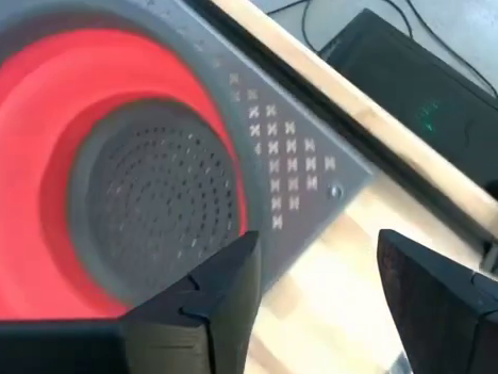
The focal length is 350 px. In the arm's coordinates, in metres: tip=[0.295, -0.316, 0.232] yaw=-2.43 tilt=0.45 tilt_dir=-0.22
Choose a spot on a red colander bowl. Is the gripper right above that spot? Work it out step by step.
Red colander bowl: at (73, 181)
Going straight down, the gripper lands at: (373, 208)
Error right in the image ≈ -0.190 m
Error up in the image ≈ 0.022 m
Image right, in the arm's axes = (cos(yaw), sin(yaw)) = (cos(-2.43), sin(-2.43)) = (-0.757, -0.653)
Image up, in the arm's axes = (-sin(yaw), cos(yaw)) = (0.653, -0.757)
Move = error right · image right + error up · image up = -0.190 · (-0.757, -0.653) + 0.022 · (0.653, -0.757) = (0.158, 0.107) m
Goal = tip + move = (0.295, -0.316) + (0.158, 0.107) = (0.453, -0.209) m
Distance to move = √(0.158² + 0.107²) = 0.191 m
Lined up (within 0.02 m)? 0.191 ≥ 0.02, so no
